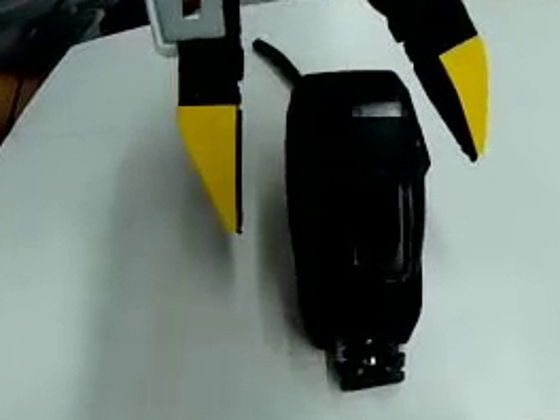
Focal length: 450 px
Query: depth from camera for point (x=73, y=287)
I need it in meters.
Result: Roughly 0.215m from the viewpoint.
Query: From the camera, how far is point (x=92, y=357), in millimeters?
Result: Estimated at 185mm.
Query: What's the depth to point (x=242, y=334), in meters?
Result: Maybe 0.184m.
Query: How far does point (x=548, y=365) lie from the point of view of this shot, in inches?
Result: It's 5.9in away.
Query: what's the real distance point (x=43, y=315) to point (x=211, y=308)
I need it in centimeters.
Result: Around 9.4cm.
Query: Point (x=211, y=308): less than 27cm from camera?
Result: Yes
